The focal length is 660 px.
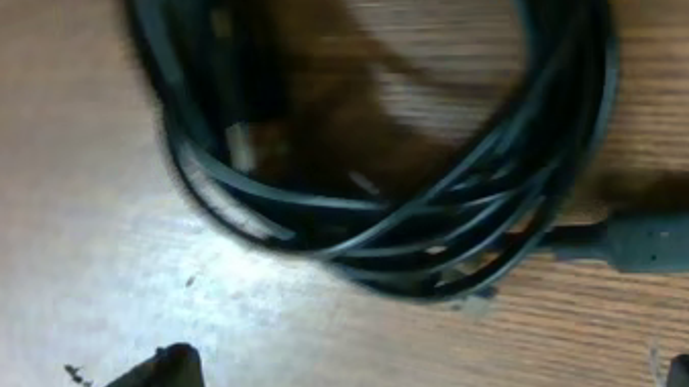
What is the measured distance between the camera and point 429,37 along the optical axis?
0.432ft

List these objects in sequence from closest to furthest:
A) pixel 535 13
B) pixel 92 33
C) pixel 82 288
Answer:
pixel 535 13 < pixel 92 33 < pixel 82 288

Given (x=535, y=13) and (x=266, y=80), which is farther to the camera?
(x=266, y=80)

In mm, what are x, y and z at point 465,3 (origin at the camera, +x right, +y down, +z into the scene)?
(24, -37, 124)

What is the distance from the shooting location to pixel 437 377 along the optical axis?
0.164 meters

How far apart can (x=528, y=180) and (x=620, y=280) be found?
3.4 centimetres

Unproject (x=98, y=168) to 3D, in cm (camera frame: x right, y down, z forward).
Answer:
(-7.0, -0.8, 20.4)

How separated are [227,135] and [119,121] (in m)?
0.061

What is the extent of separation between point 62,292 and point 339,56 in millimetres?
146

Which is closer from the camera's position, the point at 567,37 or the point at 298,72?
the point at 567,37

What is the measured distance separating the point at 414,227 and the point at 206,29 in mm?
60

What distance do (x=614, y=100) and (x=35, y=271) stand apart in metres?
0.204

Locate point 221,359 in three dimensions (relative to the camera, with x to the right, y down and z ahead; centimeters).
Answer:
(-3.5, 4.9, 20.7)

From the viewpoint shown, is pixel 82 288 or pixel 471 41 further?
pixel 82 288

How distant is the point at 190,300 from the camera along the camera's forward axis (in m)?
0.204

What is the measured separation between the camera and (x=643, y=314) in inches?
5.07

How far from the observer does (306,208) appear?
0.136 meters

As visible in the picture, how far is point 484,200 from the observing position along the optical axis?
117 millimetres

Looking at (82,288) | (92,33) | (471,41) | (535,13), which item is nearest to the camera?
(535,13)

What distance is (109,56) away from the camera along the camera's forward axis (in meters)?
0.184

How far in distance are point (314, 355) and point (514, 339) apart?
0.060 metres

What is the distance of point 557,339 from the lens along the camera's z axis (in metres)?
0.142

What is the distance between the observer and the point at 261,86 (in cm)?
14.9
